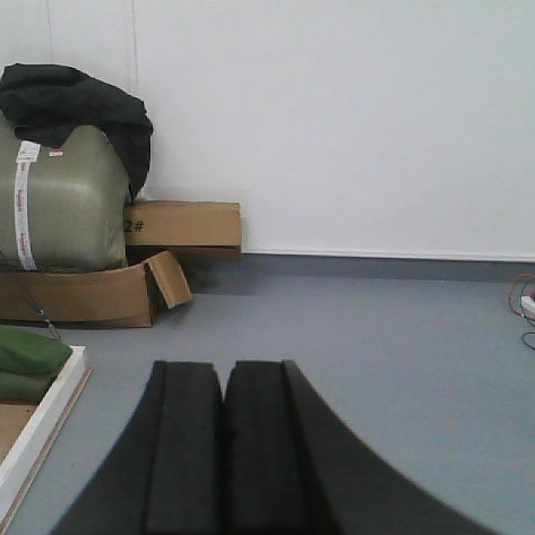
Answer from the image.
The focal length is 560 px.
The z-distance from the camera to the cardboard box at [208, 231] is 2155mm.
